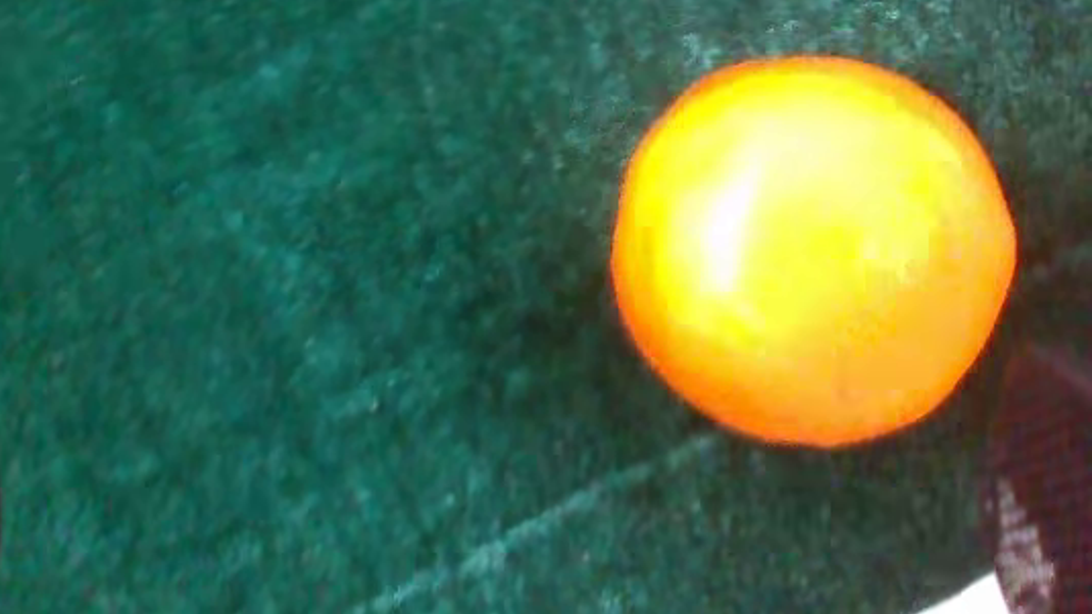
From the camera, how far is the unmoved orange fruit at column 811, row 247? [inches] It's roughly 8.8 inches from the lens.
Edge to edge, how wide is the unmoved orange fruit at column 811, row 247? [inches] Looks like 2.9 inches.
